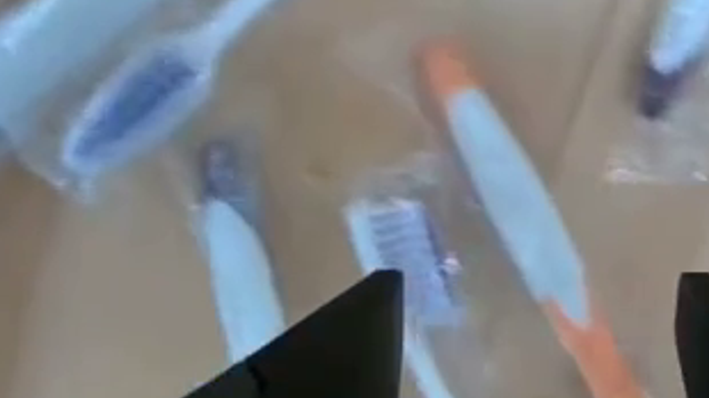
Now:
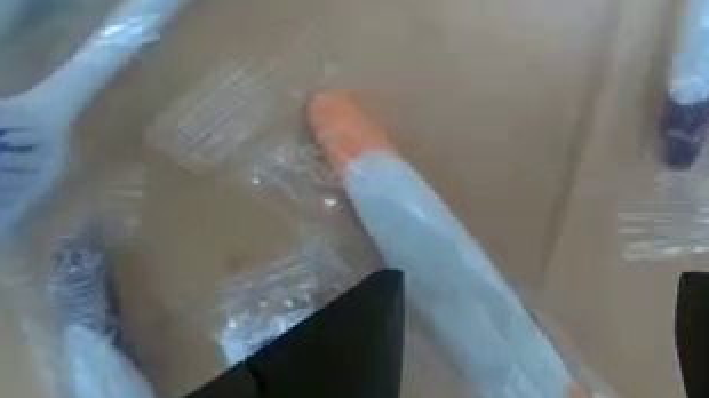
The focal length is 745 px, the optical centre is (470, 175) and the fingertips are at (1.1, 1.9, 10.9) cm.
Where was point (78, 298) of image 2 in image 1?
[221, 182]
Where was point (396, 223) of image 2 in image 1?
[478, 142]
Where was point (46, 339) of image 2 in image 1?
[196, 210]
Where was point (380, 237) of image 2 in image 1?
[467, 152]
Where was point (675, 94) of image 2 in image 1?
[653, 62]
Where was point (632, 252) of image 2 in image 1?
[616, 177]
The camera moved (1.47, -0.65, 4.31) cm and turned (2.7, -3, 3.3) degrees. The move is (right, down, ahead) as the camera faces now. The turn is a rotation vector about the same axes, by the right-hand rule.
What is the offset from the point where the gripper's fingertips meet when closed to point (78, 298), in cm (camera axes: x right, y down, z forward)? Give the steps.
In image 1: (221, 182)
Lens distortion: small
Corrected for the turn = (221, 182) rotated by (-2.7, 3, -3.3) degrees = (265, 230)
Disparity in x = 265 - 78 = 187 px
Pixels from centre = 265 - 470 = -205 px
Depth = (focal length × move right - pixels from centre × move ahead) / disparity = (745 × 1.47 - (-205) × 4.31) / 187 = (1095.15 - (-883.55)) / 187 = 1978.7 / 187 = 10.6 cm
Right of the camera = (x - centre x) × depth / focal length = (78 - 470) × 10.6 / 745 = -5.6 cm
Down from the camera = (y - centre y) × depth / focal length = (298 - 175) × 10.6 / 745 = 1.8 cm
From the fingertips = (right, down, depth) - fingertips = (-5.6, 1.8, 10.6) - (1.1, 1.9, 10.9) = (-6.7, -0.1, -0.3) cm
If I closed now, would that point be between the fingertips? no
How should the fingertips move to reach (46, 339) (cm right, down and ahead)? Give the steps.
In image 1: (196, 210)
Lens distortion: small
Corrected for the turn = (196, 210) rotated by (-2.7, 3, -3.3) degrees = (242, 259)
Disparity in x = 242 - 46 = 196 px
Pixels from centre = 242 - 470 = -228 px
Depth = (focal length × move right - pixels from centre × move ahead) / disparity = (745 × 1.47 - (-228) × 4.31) / 196 = (1095.15 - (-982.68)) / 196 = 2077.83 / 196 = 10.6 cm
Right of the camera = (x - centre x) × depth / focal length = (46 - 470) × 10.6 / 745 = -6.0 cm
Down from the camera = (y - centre y) × depth / focal length = (339 - 175) × 10.6 / 745 = 2.3 cm
From the fingertips = (right, down, depth) - fingertips = (-6.0, 2.3, 10.6) - (1.1, 1.9, 10.9) = (-7.1, 0.4, -0.3) cm
If I closed now, would that point be between the fingertips? no
